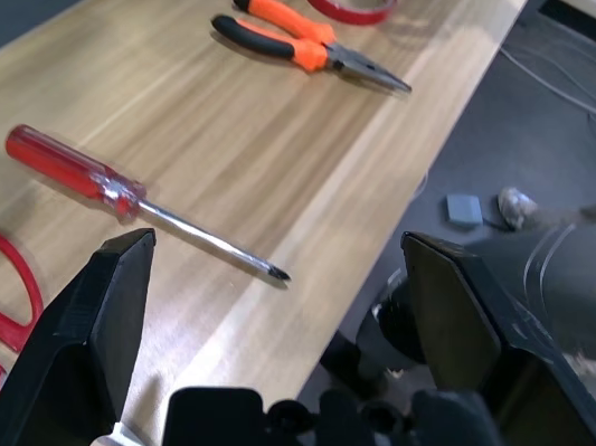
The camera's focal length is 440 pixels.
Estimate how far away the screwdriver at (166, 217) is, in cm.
25.0
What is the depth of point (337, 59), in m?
0.333
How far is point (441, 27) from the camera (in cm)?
39.5
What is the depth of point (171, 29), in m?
0.340
